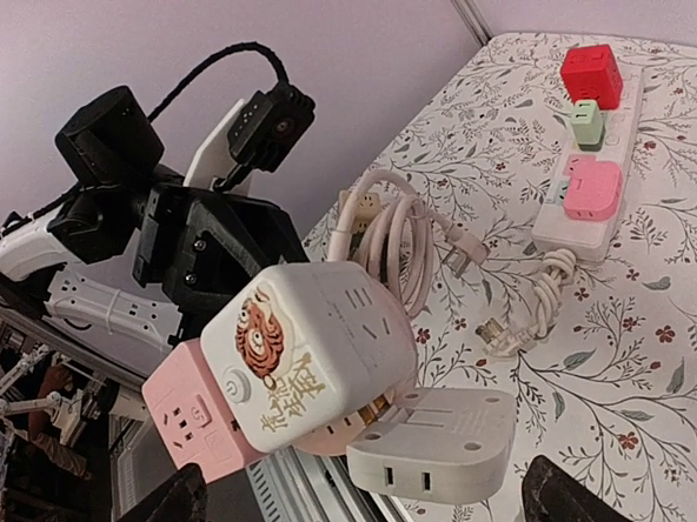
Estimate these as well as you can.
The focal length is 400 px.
sideways alignment to the white power strip @ column 555, row 232 = 7.6 inches to the right
the white power strip @ column 555, row 232 camera depth = 14.3 inches
the white adaptor @ column 440, row 447 ahead of fingertips along the tool axis = 0.9 inches
